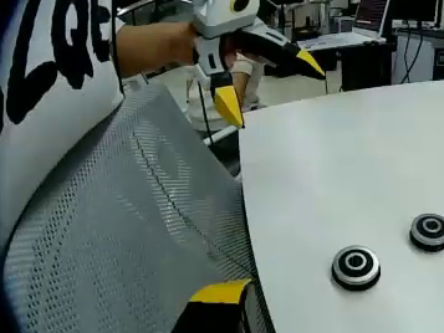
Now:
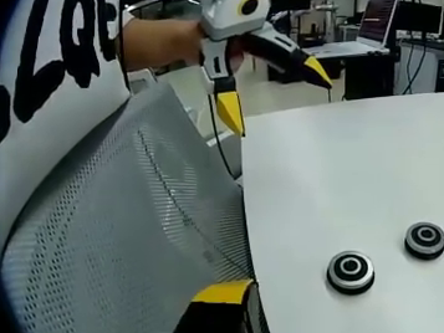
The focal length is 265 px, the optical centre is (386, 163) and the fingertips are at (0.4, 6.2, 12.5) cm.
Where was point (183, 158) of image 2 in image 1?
[180, 158]
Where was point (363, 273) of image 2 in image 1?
[369, 269]
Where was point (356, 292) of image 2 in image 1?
[361, 288]
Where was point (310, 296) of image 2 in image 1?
[315, 292]
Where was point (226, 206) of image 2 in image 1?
[226, 205]
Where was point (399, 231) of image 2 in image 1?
[404, 223]
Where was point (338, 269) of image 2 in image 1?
[343, 264]
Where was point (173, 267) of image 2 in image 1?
[174, 267]
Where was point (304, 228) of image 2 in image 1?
[306, 222]
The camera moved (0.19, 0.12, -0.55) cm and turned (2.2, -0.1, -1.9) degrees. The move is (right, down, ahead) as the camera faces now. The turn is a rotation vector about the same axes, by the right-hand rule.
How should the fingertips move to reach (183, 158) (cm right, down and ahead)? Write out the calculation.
In image 1: (180, 158)
Lens distortion: too large to triangulate
Depth by eye ≈ 23.4 cm
Right of the camera ≈ -23.0 cm
Down from the camera ≈ -0.5 cm
Offset = (right, down, depth) - fingertips = (-23.0, -0.5, 23.4) - (0.4, 6.2, 12.5) = (-23.4, -6.7, 10.9) cm
Between the fingers? no
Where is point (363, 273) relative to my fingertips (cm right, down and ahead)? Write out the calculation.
In image 1: (369, 269)
Lens distortion: small
Corrected for the turn = (369, 269) rotated by (-2.2, 0.1, 1.9) degrees = (365, 280)
Disparity in y = 280 - 273 = 7 px, too small to triangulate
Depth by eye ≈ 22.2 cm
Right of the camera ≈ -2.1 cm
Down from the camera ≈ 9.9 cm
Offset = (right, down, depth) - fingertips = (-2.1, 9.9, 22.2) - (0.4, 6.2, 12.5) = (-2.5, 3.7, 9.7) cm
Between the fingers? no
